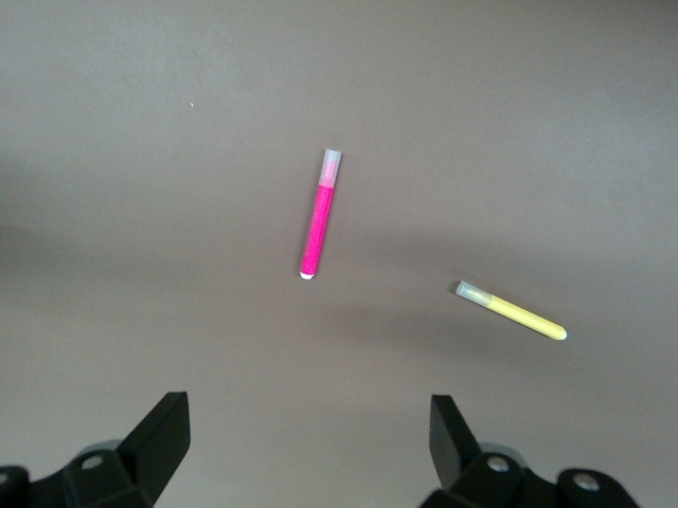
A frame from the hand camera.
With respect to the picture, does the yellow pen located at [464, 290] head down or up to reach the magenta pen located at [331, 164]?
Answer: Up.
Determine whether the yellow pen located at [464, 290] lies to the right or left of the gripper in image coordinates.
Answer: Right.
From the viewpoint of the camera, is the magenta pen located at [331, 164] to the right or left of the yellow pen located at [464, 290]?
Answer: Left.
